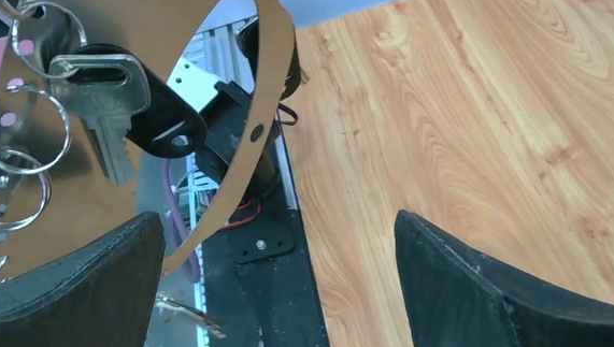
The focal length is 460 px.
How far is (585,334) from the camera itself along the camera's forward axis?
57 millimetres

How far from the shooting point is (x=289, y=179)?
556 millimetres

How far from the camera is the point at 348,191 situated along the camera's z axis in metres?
0.531

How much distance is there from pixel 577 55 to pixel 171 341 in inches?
22.50

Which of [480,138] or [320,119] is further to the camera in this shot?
[320,119]

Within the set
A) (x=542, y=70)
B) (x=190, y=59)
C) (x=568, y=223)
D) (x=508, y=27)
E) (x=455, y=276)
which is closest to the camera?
(x=455, y=276)

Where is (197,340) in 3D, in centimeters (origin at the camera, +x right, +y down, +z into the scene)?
(-11.3, 17.1, 47.0)

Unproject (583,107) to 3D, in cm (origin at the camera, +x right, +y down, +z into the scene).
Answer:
(30.8, -7.3, 52.9)

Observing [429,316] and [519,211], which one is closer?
[429,316]

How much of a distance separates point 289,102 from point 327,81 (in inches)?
2.32

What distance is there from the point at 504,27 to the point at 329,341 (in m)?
0.455

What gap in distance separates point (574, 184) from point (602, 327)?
0.492 metres

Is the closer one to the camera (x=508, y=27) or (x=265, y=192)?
(x=265, y=192)

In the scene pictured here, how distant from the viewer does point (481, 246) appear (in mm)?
468

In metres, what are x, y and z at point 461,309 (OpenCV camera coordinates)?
(0.031, 0.027, 0.095)

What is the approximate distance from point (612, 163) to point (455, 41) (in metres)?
0.241

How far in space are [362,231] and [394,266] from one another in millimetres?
51

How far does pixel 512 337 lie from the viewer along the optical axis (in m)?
0.074

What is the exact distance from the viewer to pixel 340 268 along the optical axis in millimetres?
485

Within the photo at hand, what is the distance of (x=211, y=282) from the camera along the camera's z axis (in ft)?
1.639

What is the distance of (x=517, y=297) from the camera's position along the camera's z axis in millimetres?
80

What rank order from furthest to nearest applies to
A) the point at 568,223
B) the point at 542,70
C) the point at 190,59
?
1. the point at 190,59
2. the point at 542,70
3. the point at 568,223

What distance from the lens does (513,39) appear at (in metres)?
0.600
